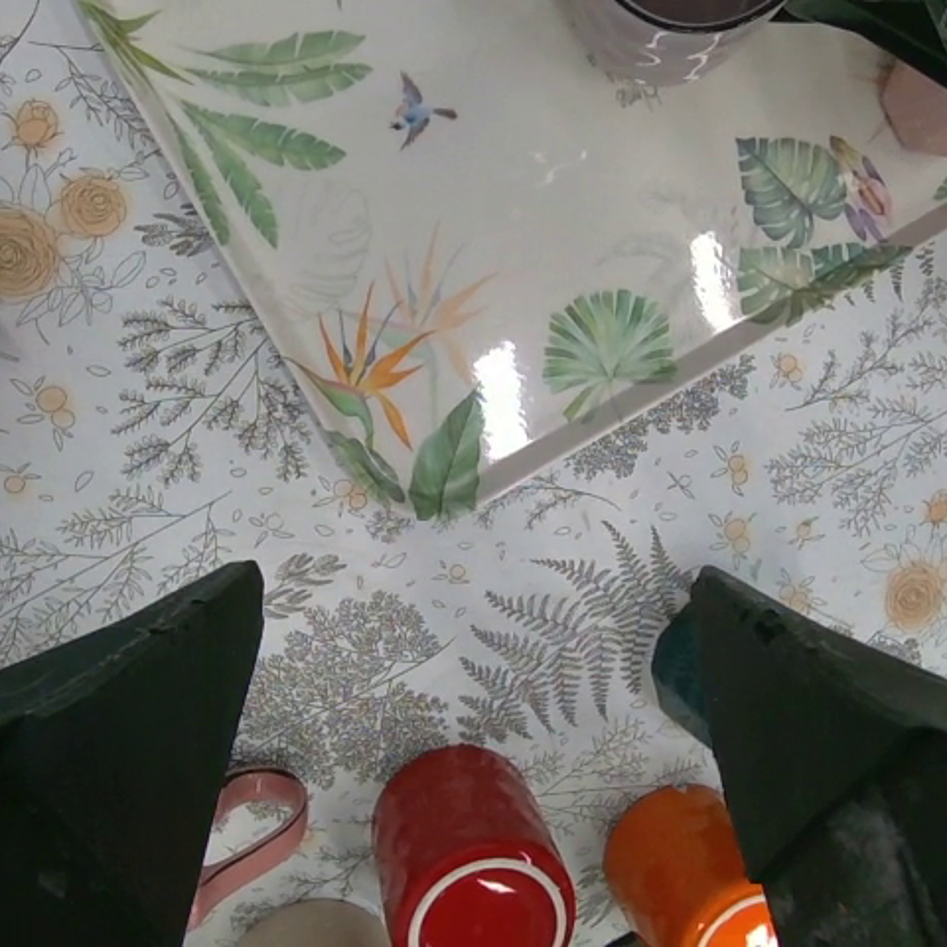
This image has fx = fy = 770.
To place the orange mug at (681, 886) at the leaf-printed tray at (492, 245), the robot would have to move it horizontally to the left in the image.
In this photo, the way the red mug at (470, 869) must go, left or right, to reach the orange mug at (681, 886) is right.
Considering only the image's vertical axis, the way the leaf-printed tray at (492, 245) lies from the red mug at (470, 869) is up.
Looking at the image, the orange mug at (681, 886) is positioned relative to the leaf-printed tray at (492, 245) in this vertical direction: down.
